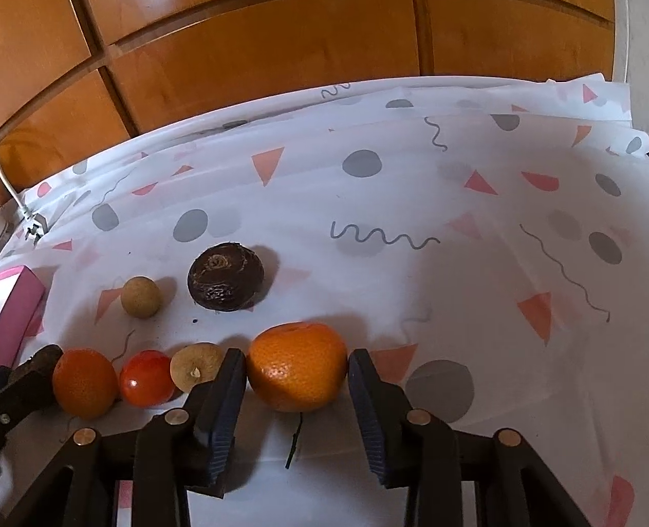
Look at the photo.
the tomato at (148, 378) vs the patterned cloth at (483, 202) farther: patterned cloth
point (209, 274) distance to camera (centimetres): 16.1
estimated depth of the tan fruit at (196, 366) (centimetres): 12.2
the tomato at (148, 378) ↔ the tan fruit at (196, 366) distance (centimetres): 2.7
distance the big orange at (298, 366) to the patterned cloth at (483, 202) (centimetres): 16.9
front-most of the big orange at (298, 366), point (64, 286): big orange at (298, 366)
